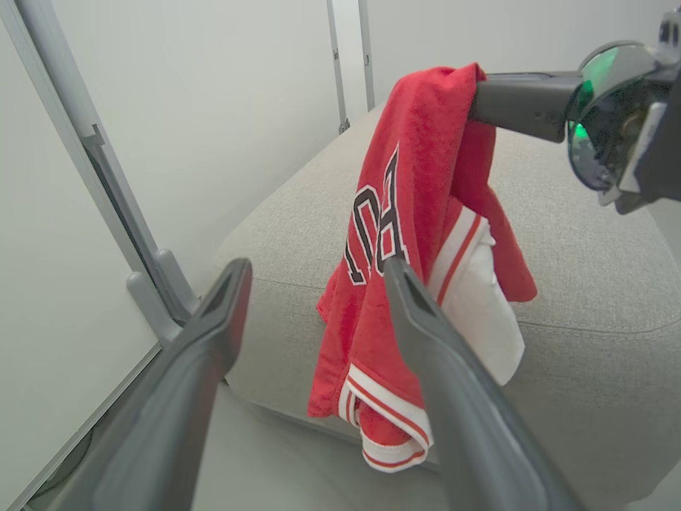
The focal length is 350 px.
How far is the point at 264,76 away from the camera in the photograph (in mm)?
931

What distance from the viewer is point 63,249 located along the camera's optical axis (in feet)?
1.679

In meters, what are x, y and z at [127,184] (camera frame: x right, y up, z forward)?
(-0.386, 0.130, 0.604)

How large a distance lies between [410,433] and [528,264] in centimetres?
20.4

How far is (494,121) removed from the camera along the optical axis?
163 millimetres

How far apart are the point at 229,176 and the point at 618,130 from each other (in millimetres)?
834

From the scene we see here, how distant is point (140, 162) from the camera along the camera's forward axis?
0.622 meters

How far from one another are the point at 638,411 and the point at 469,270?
0.215m

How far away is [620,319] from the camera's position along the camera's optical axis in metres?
0.283

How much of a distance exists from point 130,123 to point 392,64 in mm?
970

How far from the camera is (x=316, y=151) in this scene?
1.264 meters

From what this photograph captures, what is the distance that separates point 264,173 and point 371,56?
650 mm

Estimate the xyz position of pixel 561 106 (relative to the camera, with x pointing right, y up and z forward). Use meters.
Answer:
(0.092, 0.062, 0.143)

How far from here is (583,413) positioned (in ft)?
0.955

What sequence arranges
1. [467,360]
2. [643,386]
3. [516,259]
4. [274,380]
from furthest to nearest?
[274,380]
[643,386]
[516,259]
[467,360]

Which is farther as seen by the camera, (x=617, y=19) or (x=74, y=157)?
(x=617, y=19)

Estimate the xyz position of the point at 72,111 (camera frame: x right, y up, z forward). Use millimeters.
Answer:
(-419, 226, 506)

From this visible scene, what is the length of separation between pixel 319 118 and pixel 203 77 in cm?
57.7

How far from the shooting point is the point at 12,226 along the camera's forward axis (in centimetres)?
44.5

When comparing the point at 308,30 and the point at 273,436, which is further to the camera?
the point at 308,30

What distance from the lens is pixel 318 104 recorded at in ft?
4.050

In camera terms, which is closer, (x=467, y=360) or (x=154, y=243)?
(x=467, y=360)

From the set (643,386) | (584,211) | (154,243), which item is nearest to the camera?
(643,386)
